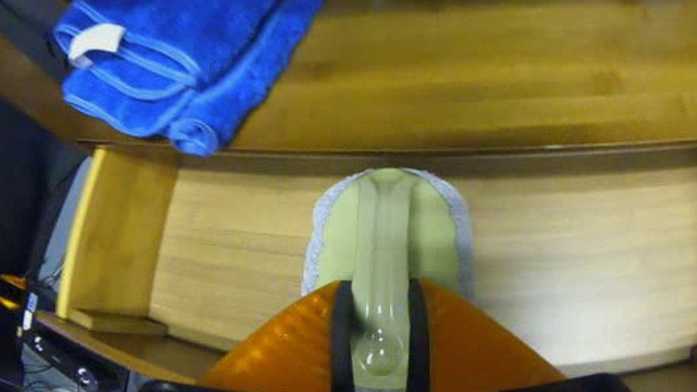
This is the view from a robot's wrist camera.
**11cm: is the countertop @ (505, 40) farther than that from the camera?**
yes

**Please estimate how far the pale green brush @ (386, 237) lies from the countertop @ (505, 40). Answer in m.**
0.169m

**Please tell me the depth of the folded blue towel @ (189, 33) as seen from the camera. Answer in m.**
0.235m

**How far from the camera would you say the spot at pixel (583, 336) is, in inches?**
10.7in

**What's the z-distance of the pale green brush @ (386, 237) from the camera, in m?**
0.155m

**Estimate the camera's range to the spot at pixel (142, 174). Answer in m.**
0.364m

